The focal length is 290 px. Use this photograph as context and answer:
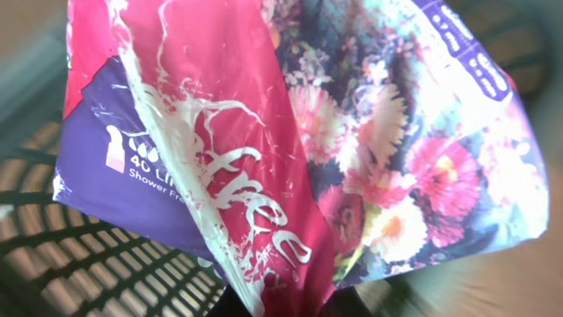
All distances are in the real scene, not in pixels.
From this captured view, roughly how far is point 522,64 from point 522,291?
1.164 ft

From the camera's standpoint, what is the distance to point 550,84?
44.0 cm

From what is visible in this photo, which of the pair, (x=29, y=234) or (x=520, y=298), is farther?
(x=520, y=298)

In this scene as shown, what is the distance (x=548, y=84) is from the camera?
44.1cm

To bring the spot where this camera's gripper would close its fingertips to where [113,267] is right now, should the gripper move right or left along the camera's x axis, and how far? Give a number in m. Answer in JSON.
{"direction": "left", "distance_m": 0.156}

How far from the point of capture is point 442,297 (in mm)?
426

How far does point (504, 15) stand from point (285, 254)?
0.548 metres

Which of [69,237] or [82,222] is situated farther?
[82,222]

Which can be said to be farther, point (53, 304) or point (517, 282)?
point (517, 282)

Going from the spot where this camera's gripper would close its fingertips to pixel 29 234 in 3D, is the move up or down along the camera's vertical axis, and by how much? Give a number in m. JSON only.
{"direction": "down", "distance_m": 0.026}

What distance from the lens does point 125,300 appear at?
0.241m

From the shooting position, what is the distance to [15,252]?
209mm

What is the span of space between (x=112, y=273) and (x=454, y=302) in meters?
0.461

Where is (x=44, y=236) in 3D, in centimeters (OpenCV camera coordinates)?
(-19.8, 6.4, 23.6)

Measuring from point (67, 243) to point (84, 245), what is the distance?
1.4 centimetres

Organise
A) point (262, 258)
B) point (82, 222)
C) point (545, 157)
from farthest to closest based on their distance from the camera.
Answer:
point (545, 157) → point (82, 222) → point (262, 258)

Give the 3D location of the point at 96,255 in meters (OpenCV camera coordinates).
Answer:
(-0.170, 0.088, 0.260)

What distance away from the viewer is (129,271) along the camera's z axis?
272mm

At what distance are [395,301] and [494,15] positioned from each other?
467 millimetres

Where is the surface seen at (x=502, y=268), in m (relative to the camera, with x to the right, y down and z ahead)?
(0.341, 0.166, 0.436)

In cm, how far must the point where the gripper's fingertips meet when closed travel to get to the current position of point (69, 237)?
24.9

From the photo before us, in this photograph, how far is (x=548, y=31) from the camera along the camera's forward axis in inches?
15.90

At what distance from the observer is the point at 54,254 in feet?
0.754

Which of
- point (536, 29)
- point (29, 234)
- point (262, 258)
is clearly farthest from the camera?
point (536, 29)

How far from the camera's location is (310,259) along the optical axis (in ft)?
0.262

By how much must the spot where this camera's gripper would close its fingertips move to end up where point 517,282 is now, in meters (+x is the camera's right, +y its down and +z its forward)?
(0.363, 0.153, 0.339)

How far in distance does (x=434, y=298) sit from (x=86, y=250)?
1.500 ft
